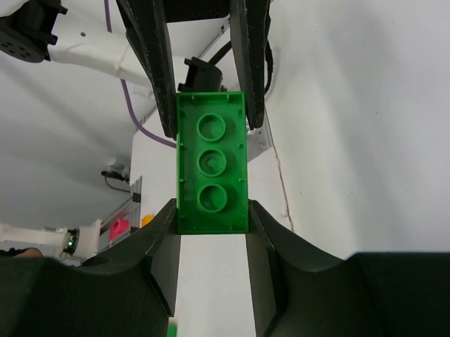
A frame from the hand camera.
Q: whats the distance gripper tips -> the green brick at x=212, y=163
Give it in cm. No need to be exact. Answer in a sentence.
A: The fingertips are 3 centimeters from the green brick at x=212, y=163.
